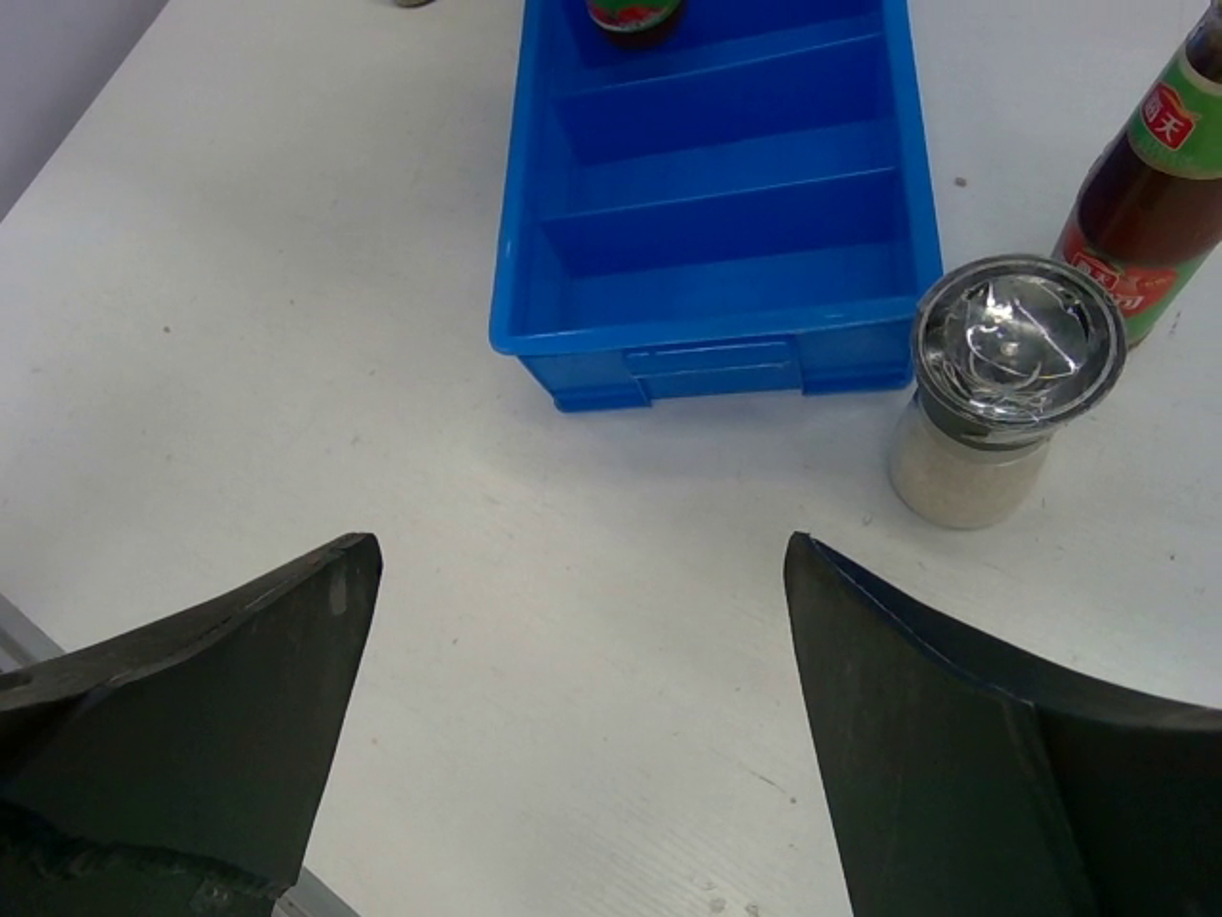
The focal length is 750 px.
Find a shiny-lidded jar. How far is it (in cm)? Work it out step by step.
Location: (1016, 335)
Edges: (915, 325), (1051, 433)
Size in pixels = sqrt((1051 - 915)^2 + (433 - 325)^2) = 174 px
Physical size ≈ 5.4 cm
Distance = focal length * physical size / size in pixels = 750 * 5.4 / 174 = 23.3 cm
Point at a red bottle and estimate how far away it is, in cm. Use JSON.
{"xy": [1142, 228], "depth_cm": 26.9}
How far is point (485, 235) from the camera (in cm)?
48.3
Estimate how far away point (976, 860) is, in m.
0.07
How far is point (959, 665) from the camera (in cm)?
8.3
